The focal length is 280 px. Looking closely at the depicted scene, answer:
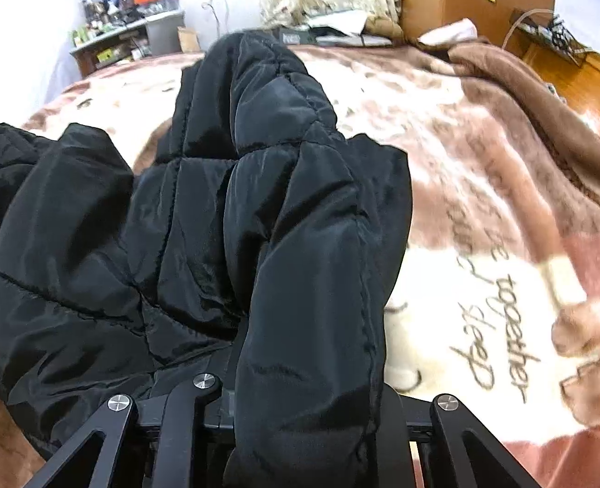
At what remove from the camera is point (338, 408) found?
0.204 feet

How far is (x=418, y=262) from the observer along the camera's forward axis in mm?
299

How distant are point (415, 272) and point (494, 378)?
0.476 ft

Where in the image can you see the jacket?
[200, 223]

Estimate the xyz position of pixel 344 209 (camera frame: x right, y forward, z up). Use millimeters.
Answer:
(15, 95, 12)

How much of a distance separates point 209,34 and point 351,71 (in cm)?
150.5

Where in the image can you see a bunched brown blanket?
(559,131)

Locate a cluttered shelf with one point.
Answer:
[121,34]

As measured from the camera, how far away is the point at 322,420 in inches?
2.38

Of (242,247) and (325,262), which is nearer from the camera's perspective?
(325,262)

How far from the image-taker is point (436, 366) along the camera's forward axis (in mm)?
223

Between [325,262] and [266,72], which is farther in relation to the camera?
[266,72]

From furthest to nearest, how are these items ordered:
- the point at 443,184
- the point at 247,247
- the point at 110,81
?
the point at 110,81 → the point at 443,184 → the point at 247,247

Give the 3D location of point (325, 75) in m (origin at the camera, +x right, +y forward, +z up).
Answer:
(0.076, 0.679, 0.462)

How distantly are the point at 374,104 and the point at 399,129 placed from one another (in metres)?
0.117

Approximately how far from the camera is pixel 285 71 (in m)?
0.125

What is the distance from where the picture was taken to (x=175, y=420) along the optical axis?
58 millimetres

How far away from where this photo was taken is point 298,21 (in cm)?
139.8

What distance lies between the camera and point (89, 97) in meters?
0.731

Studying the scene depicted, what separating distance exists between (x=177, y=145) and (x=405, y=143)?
0.408 metres
